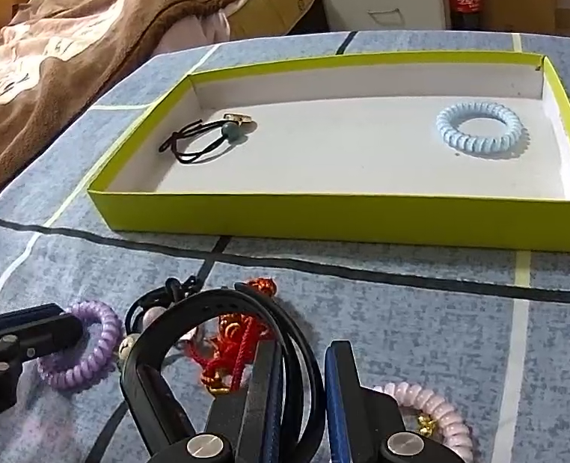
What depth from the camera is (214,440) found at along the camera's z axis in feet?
0.252

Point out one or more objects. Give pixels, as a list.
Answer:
- pink spiral tie (433, 408)
- black wristband (182, 336)

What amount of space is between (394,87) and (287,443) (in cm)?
27.1

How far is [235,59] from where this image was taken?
44.1 centimetres

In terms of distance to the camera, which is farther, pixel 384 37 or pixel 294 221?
pixel 384 37

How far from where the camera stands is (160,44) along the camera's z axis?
79.9cm

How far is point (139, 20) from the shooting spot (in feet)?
2.615

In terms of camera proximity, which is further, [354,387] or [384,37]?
[384,37]

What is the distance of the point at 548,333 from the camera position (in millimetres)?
164

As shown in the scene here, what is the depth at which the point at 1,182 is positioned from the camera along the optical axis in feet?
1.885

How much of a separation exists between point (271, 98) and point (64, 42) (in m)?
0.970

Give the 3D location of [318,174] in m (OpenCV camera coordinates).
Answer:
(0.020, -0.034, 0.273)

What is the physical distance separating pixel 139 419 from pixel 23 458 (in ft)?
0.383

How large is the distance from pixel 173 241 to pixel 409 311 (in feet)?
0.465

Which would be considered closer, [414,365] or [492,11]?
[414,365]

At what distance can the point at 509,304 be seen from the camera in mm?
179

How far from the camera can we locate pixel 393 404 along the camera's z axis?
0.090 metres

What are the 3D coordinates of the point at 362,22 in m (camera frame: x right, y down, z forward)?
(0.242, -0.665, 1.347)
